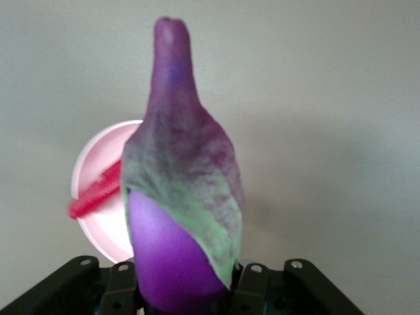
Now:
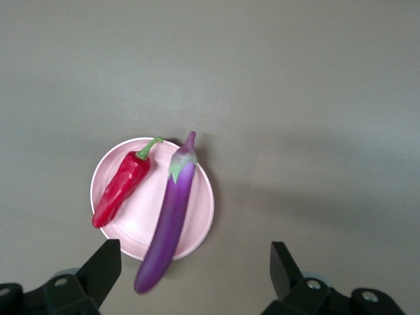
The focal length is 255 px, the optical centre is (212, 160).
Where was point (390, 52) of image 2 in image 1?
out of view
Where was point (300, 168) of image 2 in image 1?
[356, 194]
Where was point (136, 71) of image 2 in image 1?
hidden
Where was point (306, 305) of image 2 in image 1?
on the gripper
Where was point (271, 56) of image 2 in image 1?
[351, 38]
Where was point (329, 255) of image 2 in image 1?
[367, 303]
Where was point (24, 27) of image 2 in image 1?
out of view
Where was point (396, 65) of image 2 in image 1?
out of view
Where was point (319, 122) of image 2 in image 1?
[395, 139]
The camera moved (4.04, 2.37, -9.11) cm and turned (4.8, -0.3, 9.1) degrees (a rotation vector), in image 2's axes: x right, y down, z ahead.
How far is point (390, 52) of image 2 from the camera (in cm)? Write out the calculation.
Match in image 1: out of view, so can't triangulate
Estimated depth ≈ 33.4 cm
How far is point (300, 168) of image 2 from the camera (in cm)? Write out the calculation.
Match in image 1: (356, 194)
Lens distortion: small
Without the rotation = (356, 194) rotated by (-4.8, 0.3, -9.1) degrees = (365, 192)
Disparity in x = 365 - 300 = 65 px
Pixels from centre = 365 - 212 = 153 px
Depth = (focal length × move right - pixels from centre × move ahead) / disparity = (255 × 4.04 - 153 × (-9.11)) / 65 = (1030.2 - (-1393.83)) / 65 = 2424.03 / 65 = 37.3 cm
